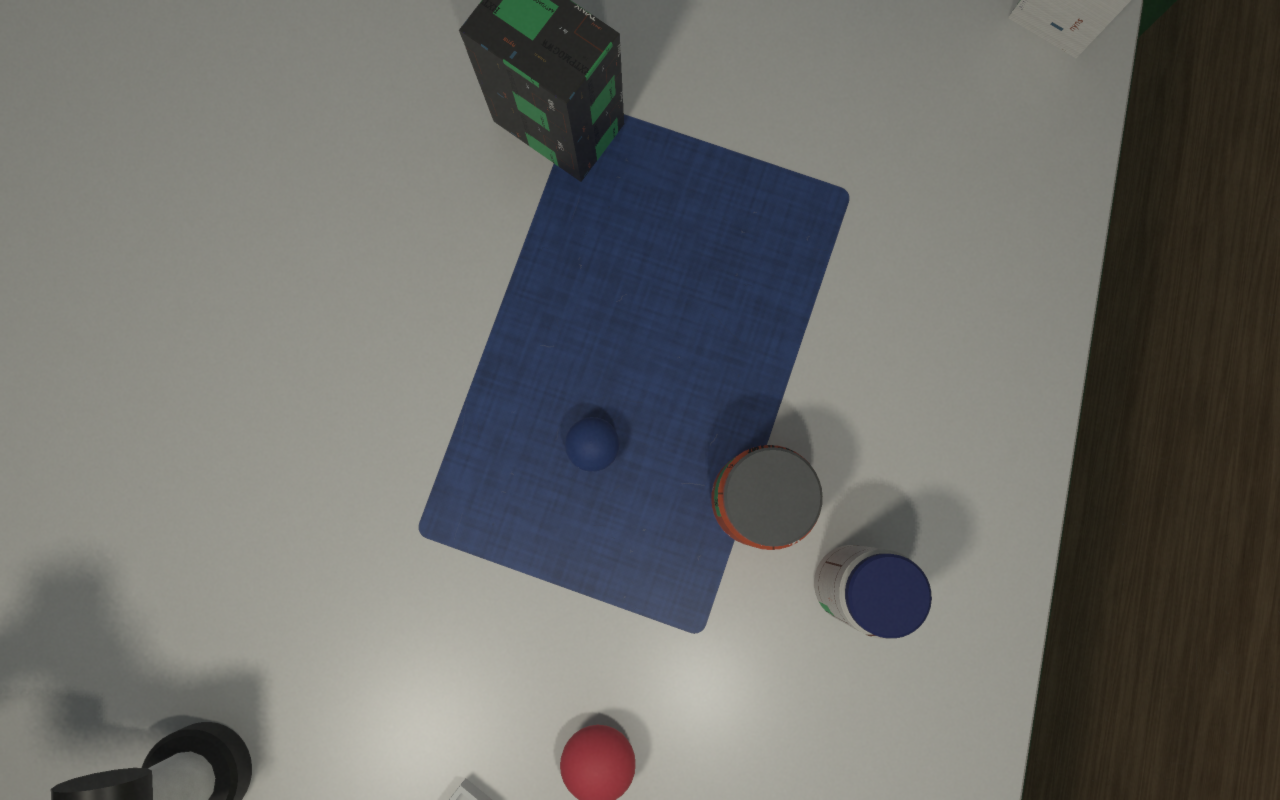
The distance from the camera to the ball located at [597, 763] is 719 mm.
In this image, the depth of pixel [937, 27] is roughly 841 mm.
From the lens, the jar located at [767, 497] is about 700 mm away.
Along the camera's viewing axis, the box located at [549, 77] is 670 mm out.
